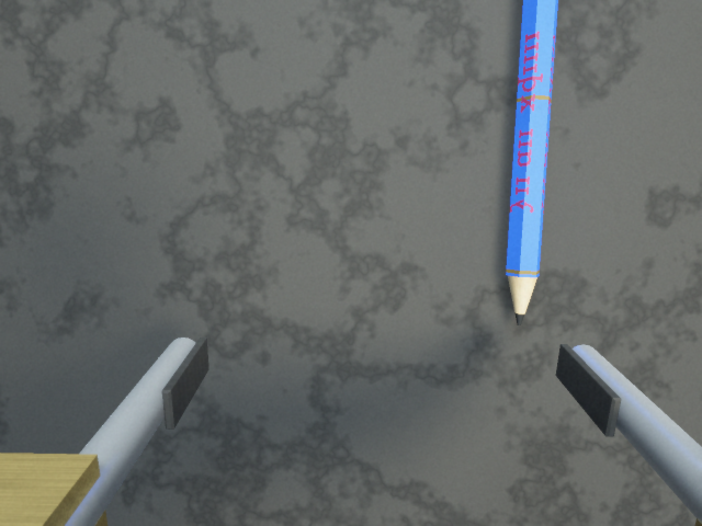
[request] Please report the distance between the lens and the pencil located at column 530, row 149.
[reply] Estimated at 150 mm.
[request] Please report the distance between the lens and the spot at pixel column 308, row 123.
[reply] Estimated at 158 mm.
[request] Please report the distance between the lens and the spot at pixel column 448, row 147.
[reply] Estimated at 159 mm.
[request] Please report the distance between the lens and the spot at pixel column 217, row 145.
[reply] Estimated at 159 mm.
[request] Please report the distance between the lens and the spot at pixel column 337, row 190.
[reply] Estimated at 161 mm.
[request] Please report the distance between the lens and the spot at pixel column 541, row 346.
[reply] Estimated at 166 mm.
[request] Give me the range from the camera to the spot at pixel column 678, row 507.
[reply] Estimated at 173 mm.
[request] For this image, determine the depth of the spot at pixel column 296, row 384.
[reply] 167 mm, roughly.
